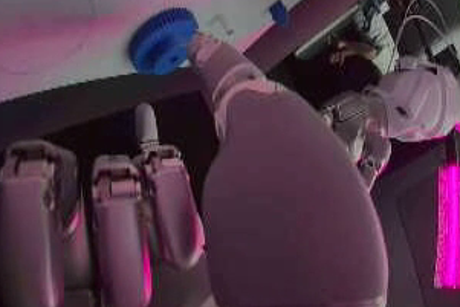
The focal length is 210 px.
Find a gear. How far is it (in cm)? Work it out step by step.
Position in the image: (162, 43)
Edge pixels: (131, 59), (198, 25)
Apparent size = sqrt((198 - 131)^2 + (59 - 25)^2) = 75 px
True size ≈ 5.8 cm
Depth = focal length * true size / apparent size = 210 * 5.8 / 75 = 16.2 cm
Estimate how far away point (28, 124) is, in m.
0.153
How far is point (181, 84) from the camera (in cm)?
33.3
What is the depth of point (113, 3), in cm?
10.5
